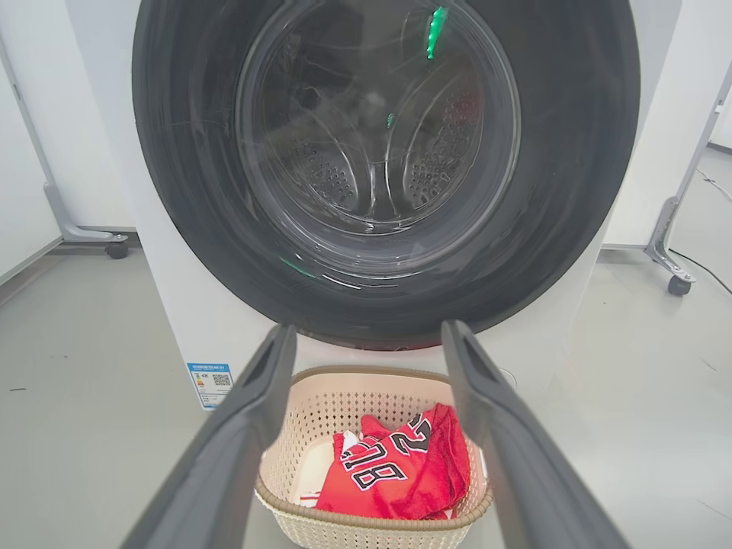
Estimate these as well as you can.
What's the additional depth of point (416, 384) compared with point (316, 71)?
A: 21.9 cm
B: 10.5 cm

B: 10.5 cm

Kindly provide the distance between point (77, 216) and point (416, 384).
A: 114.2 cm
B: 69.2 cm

A: 114.2 cm

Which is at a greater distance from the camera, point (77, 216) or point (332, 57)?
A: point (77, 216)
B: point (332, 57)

A: point (77, 216)

